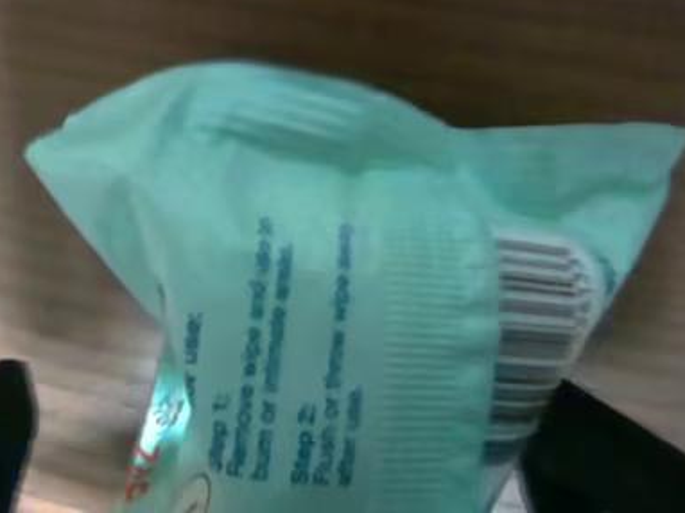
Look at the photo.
### Would you say the end effector should go up or down, in its camera view, to point directly at the teal packet?
Up

### By how much, and which way, is the teal packet off to the side of the gripper? A rough figure will do.
Right by 11 mm

